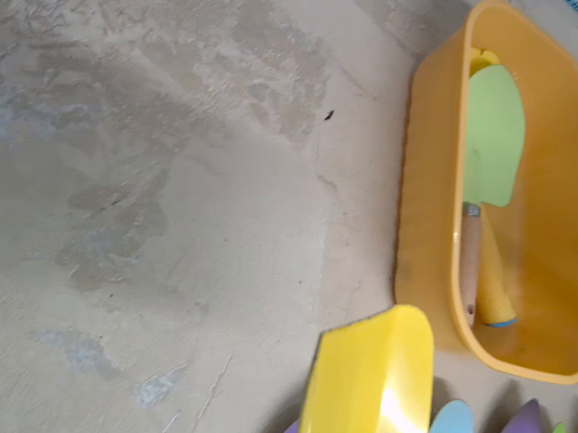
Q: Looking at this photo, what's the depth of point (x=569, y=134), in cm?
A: 37.5 cm
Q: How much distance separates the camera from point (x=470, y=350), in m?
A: 0.252 m
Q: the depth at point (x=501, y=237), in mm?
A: 373 mm
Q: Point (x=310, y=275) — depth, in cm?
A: 27.6 cm
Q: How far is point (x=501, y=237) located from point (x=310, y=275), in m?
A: 0.195 m
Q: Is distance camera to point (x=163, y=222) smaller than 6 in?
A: No
